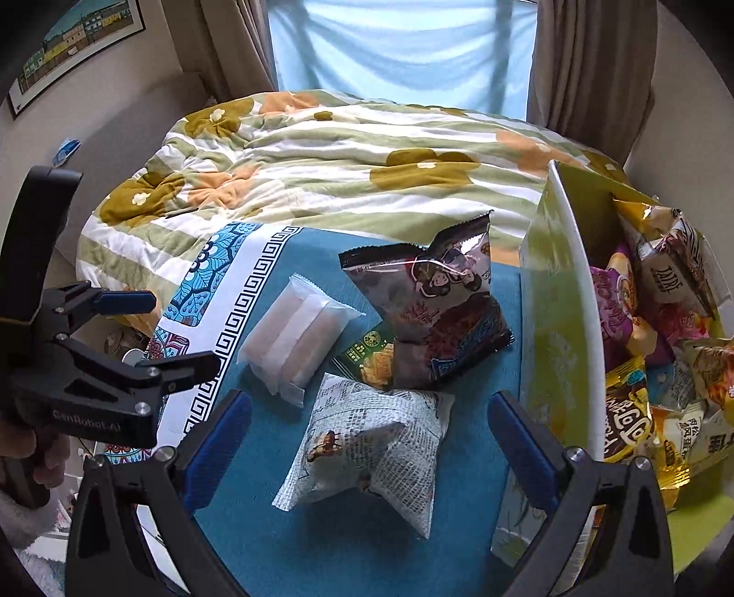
Input: Is the flowered quilt at <320, 160> farther from the camera than the newspaper-print bag at <371, 452>, or is it the other way around?
Output: the flowered quilt
Input: How far does the camera sit from the yellow-green box at <562, 321>?
Output: roughly 13.8 cm
Input: What's the camera's distance to the small dark green packet at <374, 361>?
Output: roughly 22.3 cm
Input: Is the puffy dark purple bag at <436, 307> at a shallower depth than the spot at pixel <485, 191>? (Y/N)
Output: Y
Input: which one closer to camera, the spot at pixel <374, 349> or the spot at pixel <464, 282>?
Output: the spot at pixel <464, 282>
Input: Find the distance between the flowered quilt at <320, 160> and the newspaper-print bag at <371, 452>.
Output: roughly 77.9 cm
